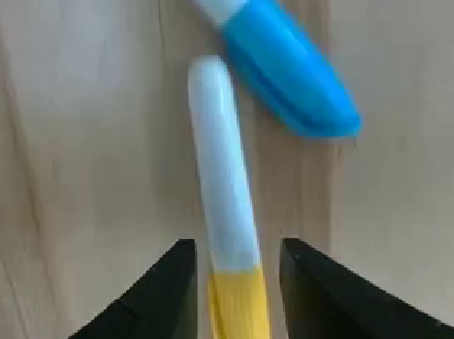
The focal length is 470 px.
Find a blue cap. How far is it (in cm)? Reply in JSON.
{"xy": [249, 20], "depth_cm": 10.1}
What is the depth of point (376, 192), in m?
0.123
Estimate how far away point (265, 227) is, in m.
0.123
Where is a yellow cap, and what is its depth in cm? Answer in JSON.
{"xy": [240, 325], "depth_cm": 11.6}
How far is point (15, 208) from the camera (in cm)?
11.7
